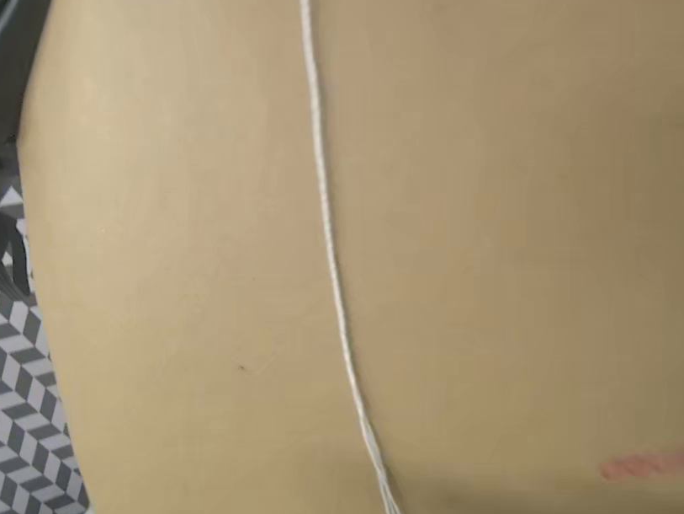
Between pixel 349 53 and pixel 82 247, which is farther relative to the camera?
pixel 82 247

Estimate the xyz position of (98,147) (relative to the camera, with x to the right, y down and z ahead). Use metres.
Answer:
(-0.068, -0.028, 0.148)

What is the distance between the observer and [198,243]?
142 millimetres

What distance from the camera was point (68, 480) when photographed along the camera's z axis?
2.029 ft

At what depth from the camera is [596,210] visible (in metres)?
0.110

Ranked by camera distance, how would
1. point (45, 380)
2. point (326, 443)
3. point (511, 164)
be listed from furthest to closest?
point (45, 380) → point (326, 443) → point (511, 164)

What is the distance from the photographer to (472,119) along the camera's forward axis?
11.5 centimetres

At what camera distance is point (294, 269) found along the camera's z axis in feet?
0.438

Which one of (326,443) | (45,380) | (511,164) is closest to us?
(511,164)

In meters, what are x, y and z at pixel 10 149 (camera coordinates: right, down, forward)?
(-0.109, -0.033, 0.170)

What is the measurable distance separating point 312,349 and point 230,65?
0.214 ft

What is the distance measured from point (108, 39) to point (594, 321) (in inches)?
5.02

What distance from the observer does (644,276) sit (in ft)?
0.360

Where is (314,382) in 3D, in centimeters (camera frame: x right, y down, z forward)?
(-0.8, 2.8, 13.6)

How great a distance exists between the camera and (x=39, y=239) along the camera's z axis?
0.539 feet

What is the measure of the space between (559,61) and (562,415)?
0.202 feet

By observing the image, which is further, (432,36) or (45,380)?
(45,380)

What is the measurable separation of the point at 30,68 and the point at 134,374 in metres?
0.092

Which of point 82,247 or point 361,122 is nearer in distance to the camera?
point 361,122

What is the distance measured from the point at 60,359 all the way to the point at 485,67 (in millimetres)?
143

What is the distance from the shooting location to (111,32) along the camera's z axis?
0.463 feet

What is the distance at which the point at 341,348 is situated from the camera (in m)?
0.132

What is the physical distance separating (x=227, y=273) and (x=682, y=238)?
91mm
